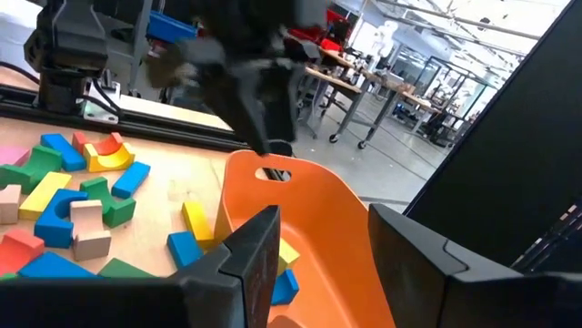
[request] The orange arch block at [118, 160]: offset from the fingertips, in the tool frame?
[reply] 27.1 cm left, 9.1 cm down, 31.4 cm forward
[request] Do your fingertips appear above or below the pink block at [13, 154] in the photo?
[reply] below
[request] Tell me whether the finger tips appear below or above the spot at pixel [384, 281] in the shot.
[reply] above
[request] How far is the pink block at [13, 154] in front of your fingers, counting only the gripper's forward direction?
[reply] 24.2 cm
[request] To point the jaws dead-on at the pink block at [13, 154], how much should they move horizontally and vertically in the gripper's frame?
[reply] 35.2 cm left, 5.7 cm down
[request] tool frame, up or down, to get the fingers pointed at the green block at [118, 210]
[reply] down
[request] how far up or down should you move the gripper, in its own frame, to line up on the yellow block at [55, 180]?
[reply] 8.3 cm down
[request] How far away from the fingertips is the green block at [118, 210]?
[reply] 31.9 cm
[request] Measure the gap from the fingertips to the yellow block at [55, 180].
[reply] 37.6 cm
